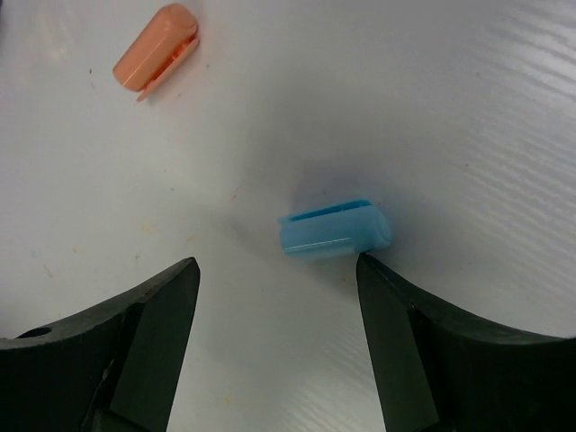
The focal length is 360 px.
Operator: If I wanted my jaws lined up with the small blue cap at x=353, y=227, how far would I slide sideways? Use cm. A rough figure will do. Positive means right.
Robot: 3
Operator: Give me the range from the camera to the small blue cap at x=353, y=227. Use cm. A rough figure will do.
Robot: 14
